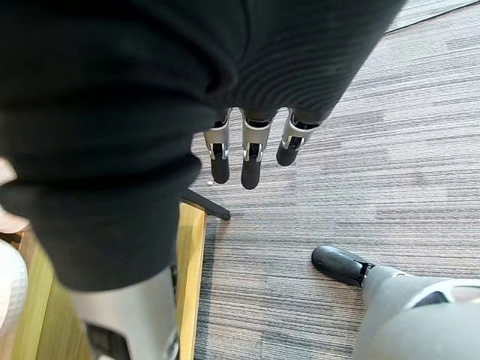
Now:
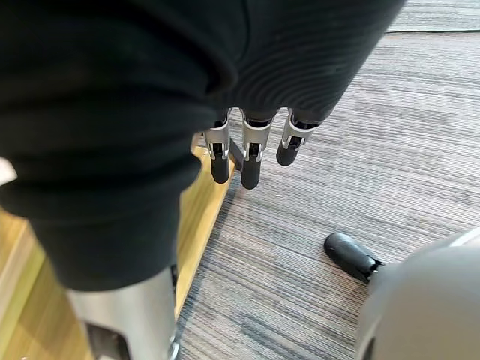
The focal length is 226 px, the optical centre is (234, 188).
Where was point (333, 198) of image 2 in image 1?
[305, 214]
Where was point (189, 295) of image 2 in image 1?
[196, 359]
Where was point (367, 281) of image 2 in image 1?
[361, 286]
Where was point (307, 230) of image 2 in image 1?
[292, 252]
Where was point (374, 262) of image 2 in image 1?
[362, 265]
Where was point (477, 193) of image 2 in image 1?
[428, 172]
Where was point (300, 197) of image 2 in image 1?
[276, 222]
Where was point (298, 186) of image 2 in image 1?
[271, 212]
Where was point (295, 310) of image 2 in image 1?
[308, 338]
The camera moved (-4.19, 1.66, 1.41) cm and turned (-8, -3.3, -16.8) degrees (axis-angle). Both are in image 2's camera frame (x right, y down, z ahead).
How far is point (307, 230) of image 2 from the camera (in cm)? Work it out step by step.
In image 1: (292, 252)
Lens distortion: small
With the camera's turn undone = (292, 252) rotated by (8, 3.3, 16.8) degrees = (288, 236)
Disparity in x = 288 − 307 = -19 px
Pixels from centre = 288 − 234 = 54 px
Depth = (focal length × move right − pixels from centre × move ahead) / disparity = (226 × (-4.19) − 54 × 1.41) / (-19) = (-946.94 − 76.14) / (-19) = -1023.08 / (-19) = 53.8 cm
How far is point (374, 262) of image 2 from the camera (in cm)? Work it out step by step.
In image 1: (362, 265)
Lens distortion: small
With the camera's turn undone = (362, 265) rotated by (8, 3.3, 16.8) degrees = (350, 268)
Disparity in x = 350 − 374 = -24 px
Pixels from centre = 350 − 234 = 116 px
Depth = (focal length × move right − pixels from centre × move ahead) / disparity = (226 × (-4.19) − 116 × 1.41) / (-24) = (-946.94 − 163.56) / (-24) = -1110.5 / (-24) = 46.3 cm
